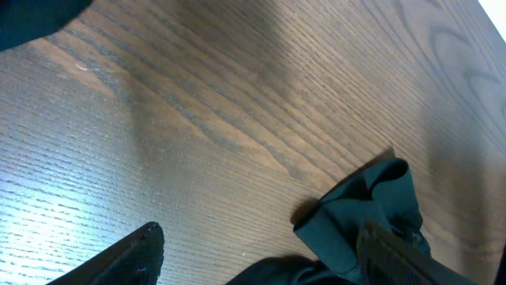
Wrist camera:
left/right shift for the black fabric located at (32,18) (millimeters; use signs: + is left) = 125
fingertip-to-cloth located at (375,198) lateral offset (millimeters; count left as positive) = -138
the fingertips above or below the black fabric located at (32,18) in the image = below
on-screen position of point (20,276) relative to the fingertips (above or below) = below
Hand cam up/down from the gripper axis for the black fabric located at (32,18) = up
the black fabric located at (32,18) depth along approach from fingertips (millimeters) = 89
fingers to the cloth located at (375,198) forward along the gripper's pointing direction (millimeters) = 165
